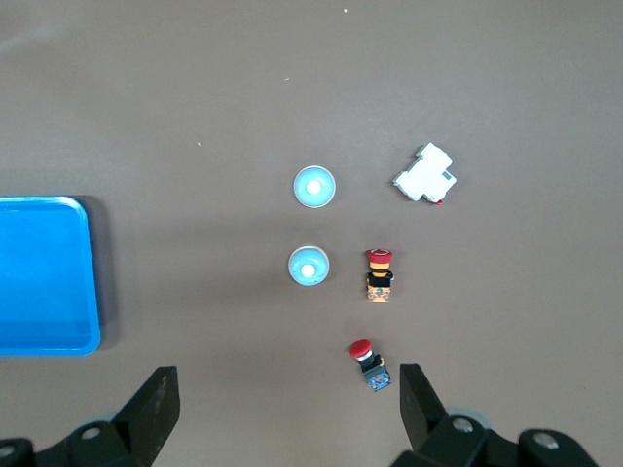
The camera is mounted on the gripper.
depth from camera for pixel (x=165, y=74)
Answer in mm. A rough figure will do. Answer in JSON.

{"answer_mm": 568}

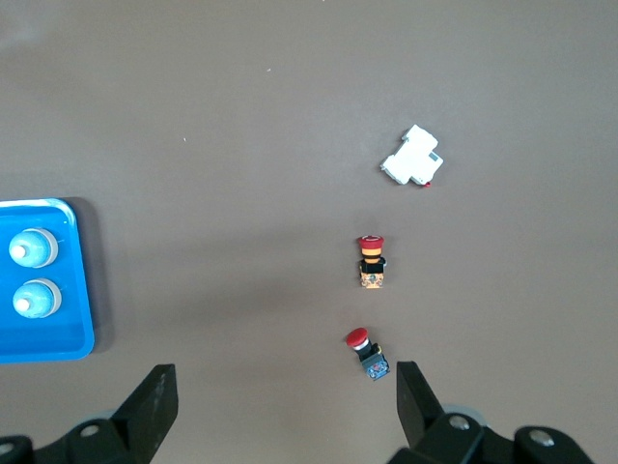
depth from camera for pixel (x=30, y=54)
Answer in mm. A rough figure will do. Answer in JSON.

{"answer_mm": 570}

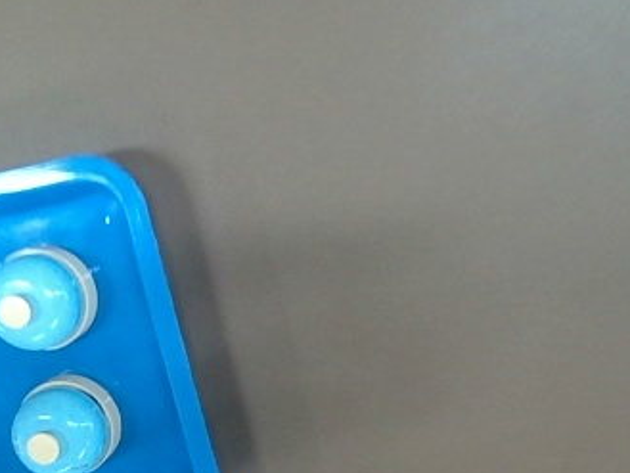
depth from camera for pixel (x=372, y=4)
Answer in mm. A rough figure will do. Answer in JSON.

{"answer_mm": 421}

